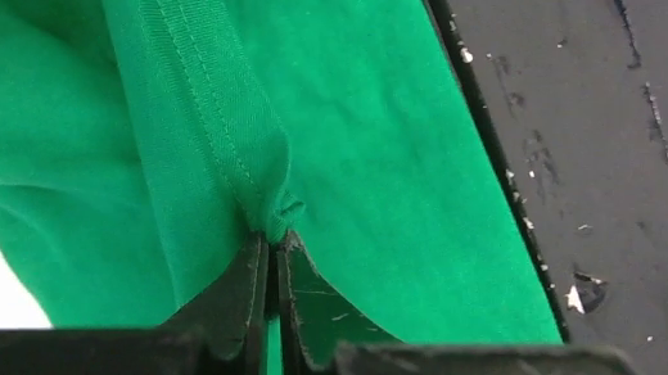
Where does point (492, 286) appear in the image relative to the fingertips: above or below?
below
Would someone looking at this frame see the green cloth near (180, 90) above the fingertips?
yes
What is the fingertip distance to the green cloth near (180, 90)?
0.055 m
